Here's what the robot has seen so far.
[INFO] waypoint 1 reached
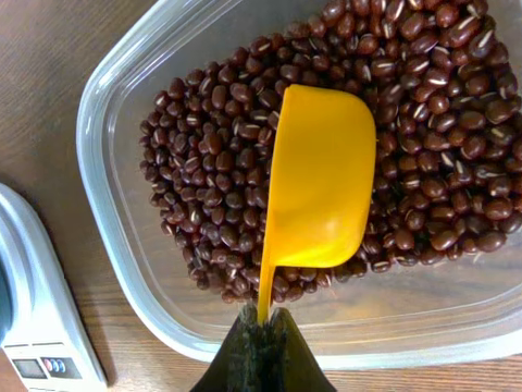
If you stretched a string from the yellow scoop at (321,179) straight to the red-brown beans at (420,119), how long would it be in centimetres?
About 4.0cm, straight-line.
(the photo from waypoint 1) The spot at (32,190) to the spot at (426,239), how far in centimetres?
Approximately 34.1cm.
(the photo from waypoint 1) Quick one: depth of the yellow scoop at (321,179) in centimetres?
I'd estimate 9.9cm.
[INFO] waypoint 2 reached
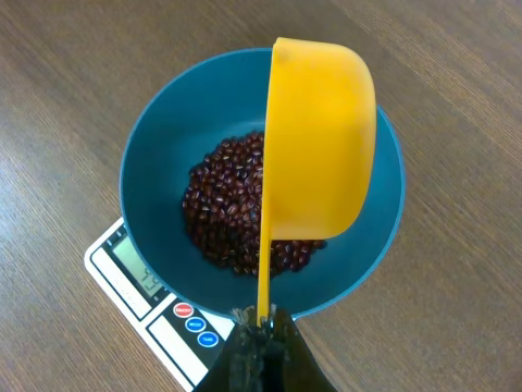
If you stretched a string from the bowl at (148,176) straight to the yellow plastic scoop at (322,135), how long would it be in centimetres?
The distance is about 16.2cm.
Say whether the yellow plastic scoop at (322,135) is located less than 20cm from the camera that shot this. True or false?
true
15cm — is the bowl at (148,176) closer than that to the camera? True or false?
false
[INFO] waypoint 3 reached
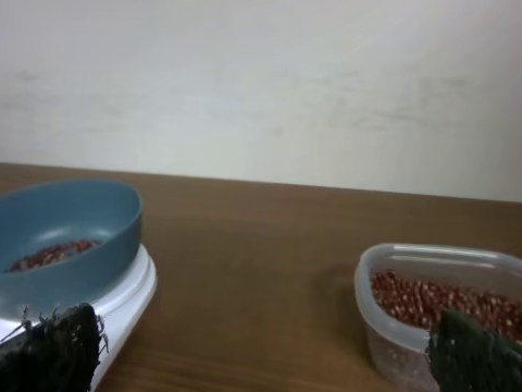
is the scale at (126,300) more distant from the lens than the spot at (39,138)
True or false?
false
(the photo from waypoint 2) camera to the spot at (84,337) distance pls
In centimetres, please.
It's roughly 28.7cm from the lens.
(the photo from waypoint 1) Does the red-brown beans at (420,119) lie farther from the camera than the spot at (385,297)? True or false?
false
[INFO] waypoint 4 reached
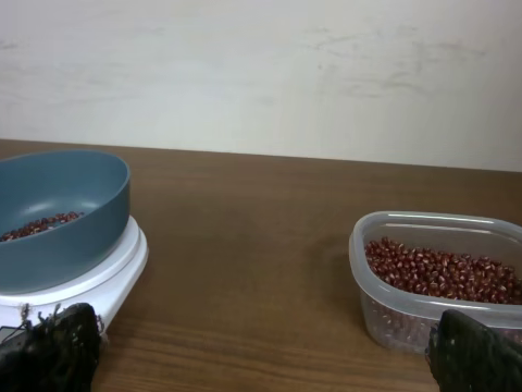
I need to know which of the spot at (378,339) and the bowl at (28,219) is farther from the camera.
I think the bowl at (28,219).
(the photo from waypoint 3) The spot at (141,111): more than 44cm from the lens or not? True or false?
true
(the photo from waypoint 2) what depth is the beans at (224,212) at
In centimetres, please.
Approximately 26.1cm.
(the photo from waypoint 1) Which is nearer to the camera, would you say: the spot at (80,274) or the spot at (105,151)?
The spot at (105,151) is in front.
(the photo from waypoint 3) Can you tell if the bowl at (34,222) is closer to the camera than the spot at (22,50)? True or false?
true
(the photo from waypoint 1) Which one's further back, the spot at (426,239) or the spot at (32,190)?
the spot at (32,190)
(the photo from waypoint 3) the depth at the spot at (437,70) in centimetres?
That's 52.0cm.
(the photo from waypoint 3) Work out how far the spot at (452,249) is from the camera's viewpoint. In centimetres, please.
The camera is 32.5cm from the spot at (452,249).
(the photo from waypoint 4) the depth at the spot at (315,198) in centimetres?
Depth: 50.1cm.
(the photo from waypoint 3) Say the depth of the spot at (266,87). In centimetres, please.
Roughly 57.6cm.
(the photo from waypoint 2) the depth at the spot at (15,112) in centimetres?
That's 33.6cm.
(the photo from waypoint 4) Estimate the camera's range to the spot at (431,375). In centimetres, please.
26.4cm from the camera.
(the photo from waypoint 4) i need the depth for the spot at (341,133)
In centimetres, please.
Approximately 59.5cm.
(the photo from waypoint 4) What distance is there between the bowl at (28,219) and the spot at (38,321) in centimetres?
~13.2cm
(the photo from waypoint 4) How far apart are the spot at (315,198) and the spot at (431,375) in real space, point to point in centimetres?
approx 27.6cm
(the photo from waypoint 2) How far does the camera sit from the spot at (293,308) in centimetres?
Looks like 20.2cm.
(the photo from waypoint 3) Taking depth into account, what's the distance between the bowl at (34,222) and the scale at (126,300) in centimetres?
It comes to 14.2cm.
